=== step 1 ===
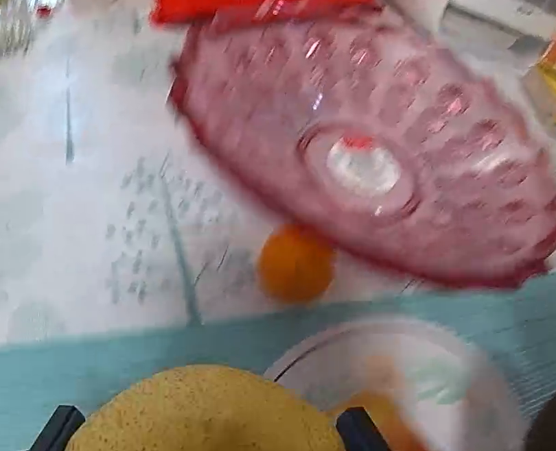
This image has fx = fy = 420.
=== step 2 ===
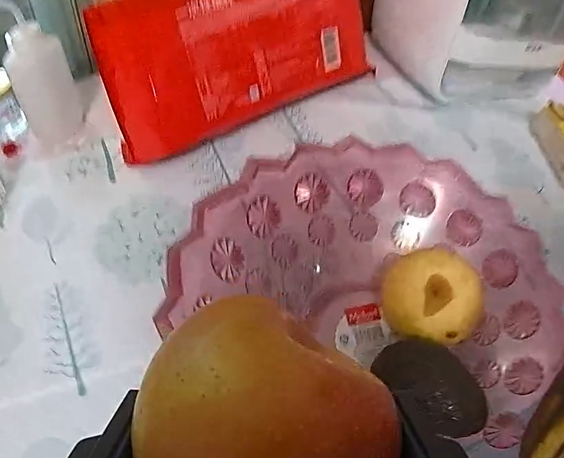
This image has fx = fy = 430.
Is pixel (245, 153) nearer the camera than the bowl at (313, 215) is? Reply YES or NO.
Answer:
NO
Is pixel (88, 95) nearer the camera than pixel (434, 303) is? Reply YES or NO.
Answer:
NO
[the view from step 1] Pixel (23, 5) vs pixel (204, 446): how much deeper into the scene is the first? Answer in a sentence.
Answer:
Along the optical axis, pixel (23, 5) is offset behind pixel (204, 446) by 25.9 cm.
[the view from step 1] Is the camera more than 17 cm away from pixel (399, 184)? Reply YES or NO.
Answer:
YES
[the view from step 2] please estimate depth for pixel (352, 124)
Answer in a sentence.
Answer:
Pixel (352, 124) sits 43.7 cm from the camera.
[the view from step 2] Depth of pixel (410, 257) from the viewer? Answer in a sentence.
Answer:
The estimated depth of pixel (410, 257) from the camera is 27.5 cm.
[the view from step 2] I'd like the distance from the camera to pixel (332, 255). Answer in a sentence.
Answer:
Pixel (332, 255) has a depth from the camera of 32.6 cm.
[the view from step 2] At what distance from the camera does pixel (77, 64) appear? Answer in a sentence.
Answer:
Relative to the camera, pixel (77, 64) sits at a depth of 46.4 cm.
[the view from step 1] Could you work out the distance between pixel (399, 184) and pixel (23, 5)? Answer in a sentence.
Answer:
The distance from pixel (399, 184) to pixel (23, 5) is 39.2 cm.
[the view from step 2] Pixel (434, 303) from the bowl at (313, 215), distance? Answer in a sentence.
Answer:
The 3D distance between pixel (434, 303) and the bowl at (313, 215) comes to 11.2 cm.
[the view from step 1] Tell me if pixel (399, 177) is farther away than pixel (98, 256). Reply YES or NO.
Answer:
YES
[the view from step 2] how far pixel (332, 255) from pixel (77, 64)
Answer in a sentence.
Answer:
The real-world distance between pixel (332, 255) and pixel (77, 64) is approximately 39.8 cm.
